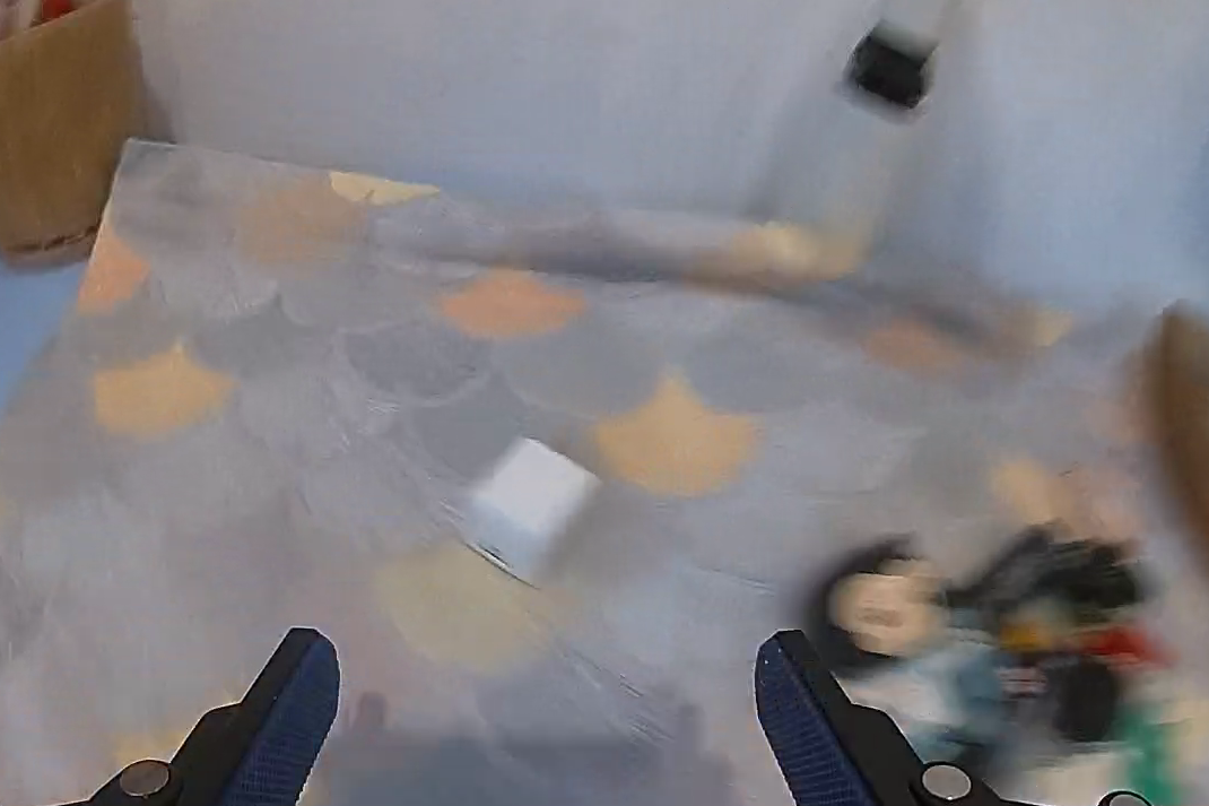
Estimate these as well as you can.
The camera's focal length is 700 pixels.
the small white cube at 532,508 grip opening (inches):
1.1
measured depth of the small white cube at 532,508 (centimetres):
19.4
